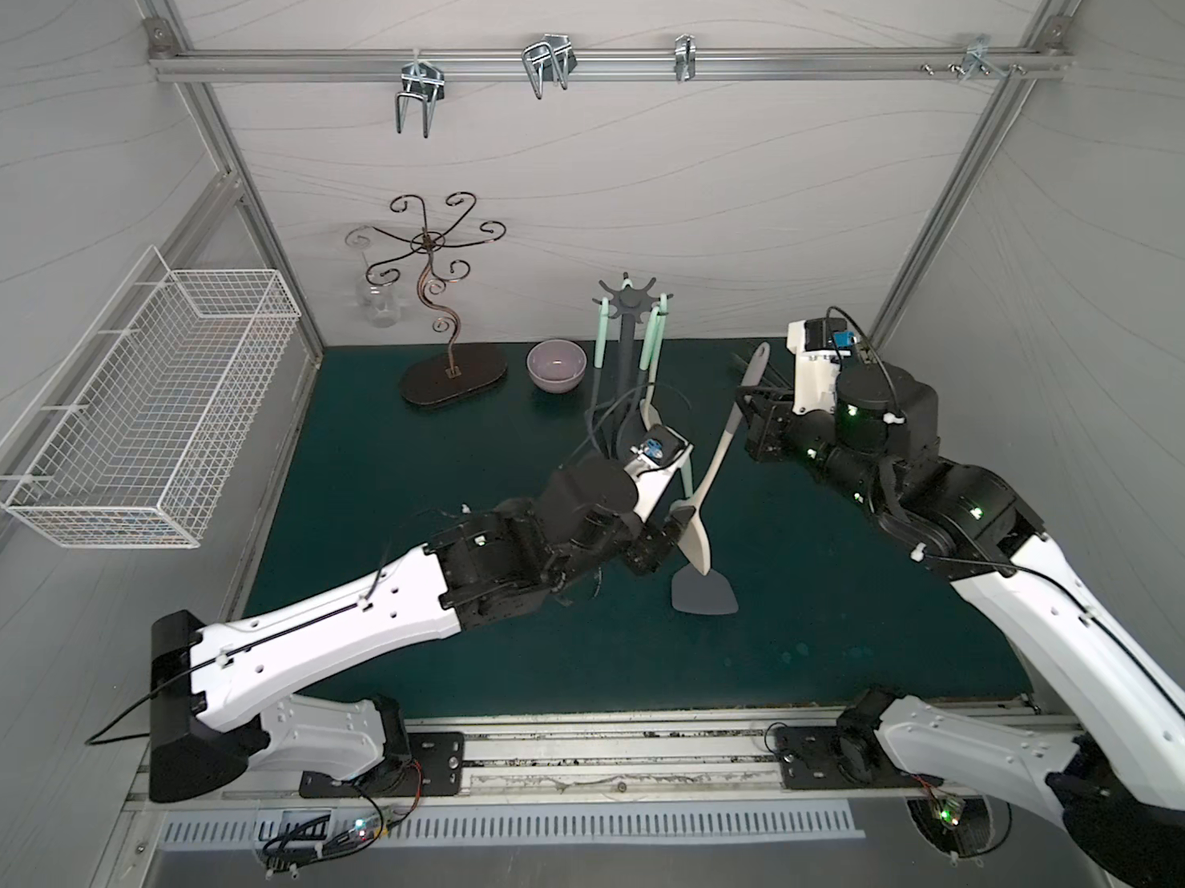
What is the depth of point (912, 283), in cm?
112.3
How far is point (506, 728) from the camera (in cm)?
78.2
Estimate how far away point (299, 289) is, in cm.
114.2
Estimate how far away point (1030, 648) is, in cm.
42.8
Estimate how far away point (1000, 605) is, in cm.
43.2
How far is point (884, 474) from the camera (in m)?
0.46
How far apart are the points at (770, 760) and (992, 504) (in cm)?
51.1
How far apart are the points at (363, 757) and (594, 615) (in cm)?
36.7
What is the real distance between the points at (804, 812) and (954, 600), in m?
0.44
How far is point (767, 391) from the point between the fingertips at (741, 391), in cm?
7.0
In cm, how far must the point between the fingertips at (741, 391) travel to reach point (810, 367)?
11.0
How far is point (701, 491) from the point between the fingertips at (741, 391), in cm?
13.8
